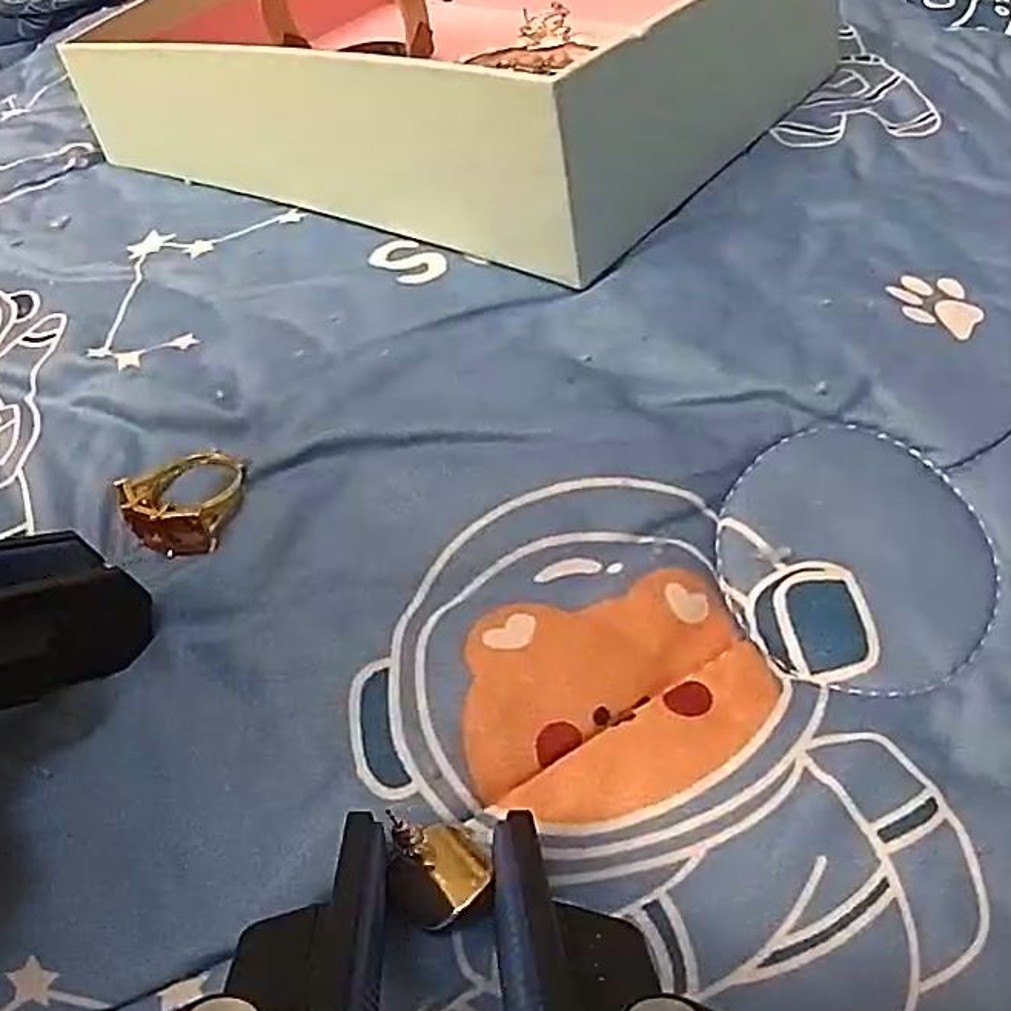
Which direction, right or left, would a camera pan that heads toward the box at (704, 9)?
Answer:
right
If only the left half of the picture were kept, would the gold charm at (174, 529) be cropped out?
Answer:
no
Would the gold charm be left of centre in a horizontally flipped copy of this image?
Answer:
no
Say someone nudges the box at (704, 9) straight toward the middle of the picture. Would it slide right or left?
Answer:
left
